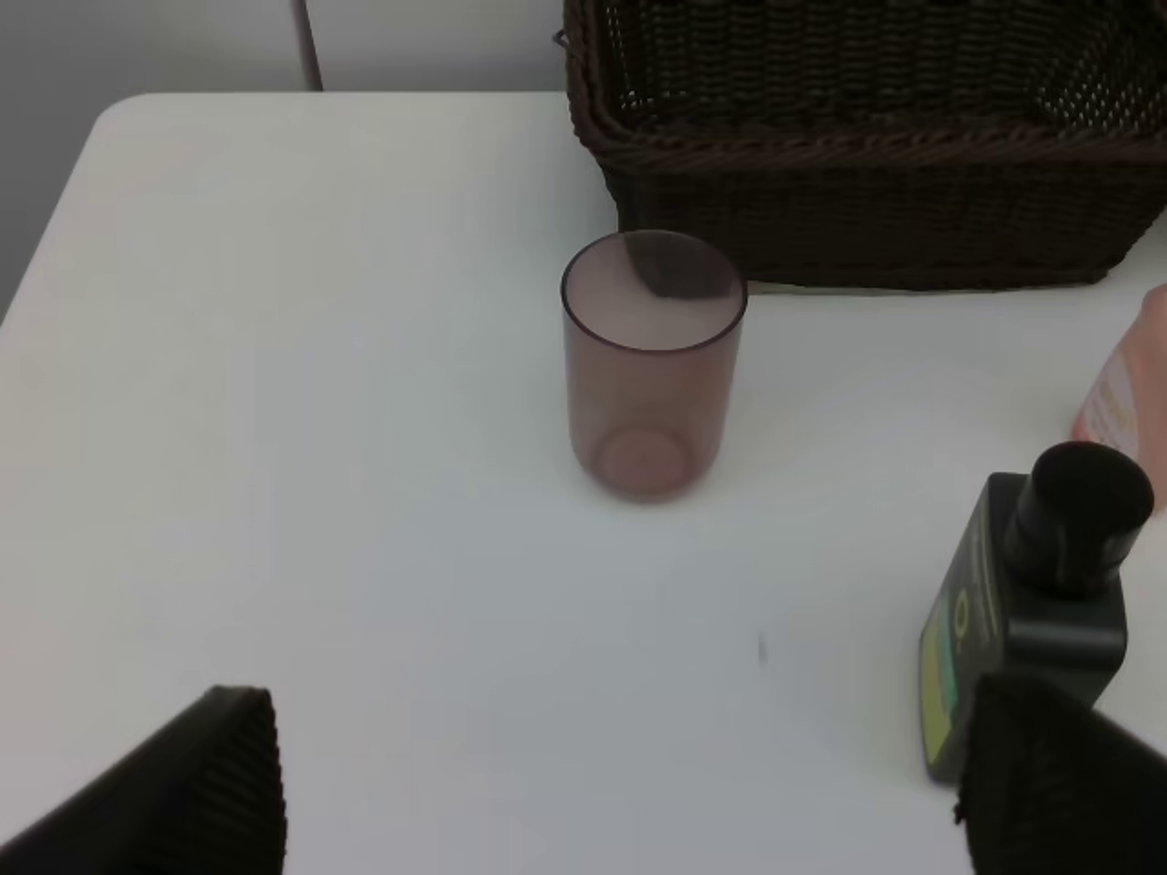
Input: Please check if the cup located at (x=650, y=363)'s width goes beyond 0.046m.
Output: yes
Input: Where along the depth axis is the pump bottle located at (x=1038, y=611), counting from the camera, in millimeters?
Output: 310mm
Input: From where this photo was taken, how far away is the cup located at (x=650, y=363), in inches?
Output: 15.5in
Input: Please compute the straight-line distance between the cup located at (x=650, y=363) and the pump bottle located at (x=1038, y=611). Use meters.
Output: 0.154m
